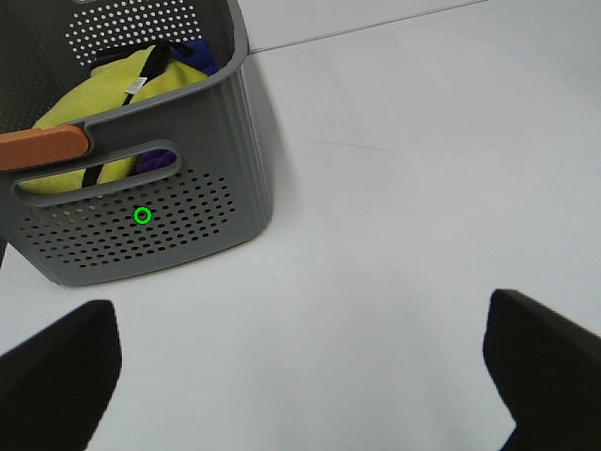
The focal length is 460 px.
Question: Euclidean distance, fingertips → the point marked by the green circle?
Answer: 0.280m.

